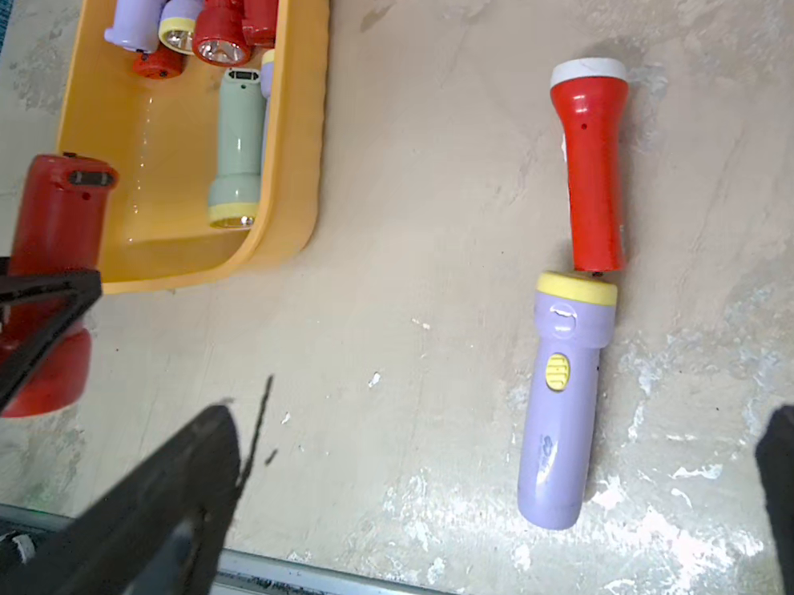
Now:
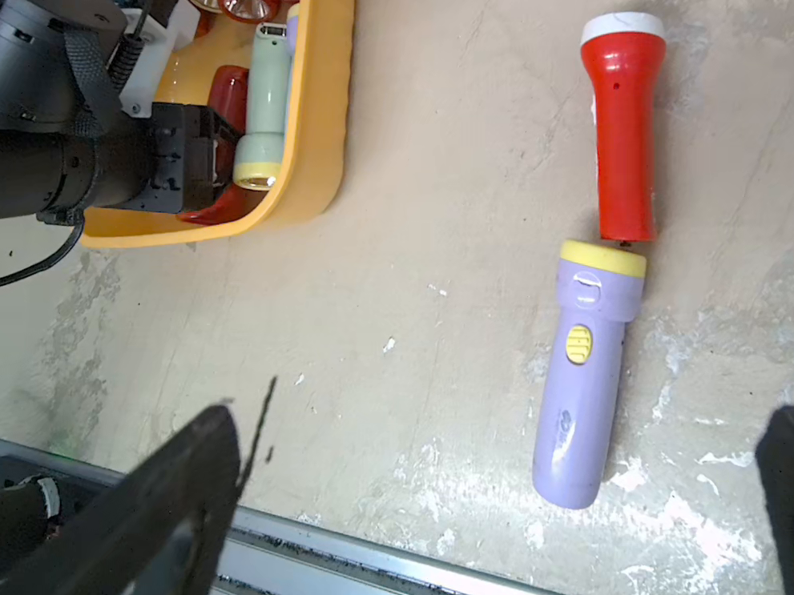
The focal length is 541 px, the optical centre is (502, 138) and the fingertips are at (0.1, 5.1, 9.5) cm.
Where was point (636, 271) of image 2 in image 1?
[608, 299]
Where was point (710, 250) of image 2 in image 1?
[675, 276]
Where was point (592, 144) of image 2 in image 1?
[563, 181]
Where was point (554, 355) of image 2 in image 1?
[534, 382]
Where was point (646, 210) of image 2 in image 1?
[615, 241]
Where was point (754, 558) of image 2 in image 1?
[726, 565]
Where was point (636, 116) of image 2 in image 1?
[603, 155]
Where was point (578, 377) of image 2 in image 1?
[558, 403]
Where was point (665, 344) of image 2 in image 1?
[637, 367]
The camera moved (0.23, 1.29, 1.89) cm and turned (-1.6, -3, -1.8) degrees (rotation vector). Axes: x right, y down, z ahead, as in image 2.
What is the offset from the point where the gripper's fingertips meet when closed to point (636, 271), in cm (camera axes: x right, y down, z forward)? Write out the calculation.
Same point in image 1: (608, 299)
Lens distortion: small, but non-square pixels can throw off triangulation
Estimated depth: about 27.7 cm
Right of the camera: about 6.9 cm
Down from the camera: about 6.4 cm
From the fingertips = (right, down, depth) - fingertips = (6.9, 6.4, 27.7) - (0.1, 5.1, 9.5) = (6.8, 1.3, 18.2) cm
If I closed now, would that point be between the fingertips? no
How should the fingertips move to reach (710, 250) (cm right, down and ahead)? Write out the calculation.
Same point in image 1: (675, 276)
Lens distortion: small, but non-square pixels can throw off triangulation
Estimated depth: about 29.4 cm
Right of the camera: about 11.3 cm
Down from the camera: about 5.7 cm
From the fingertips = (right, down, depth) - fingertips = (11.3, 5.7, 29.4) - (0.1, 5.1, 9.5) = (11.2, 0.6, 19.9) cm
If I closed now, would that point be between the fingertips? no
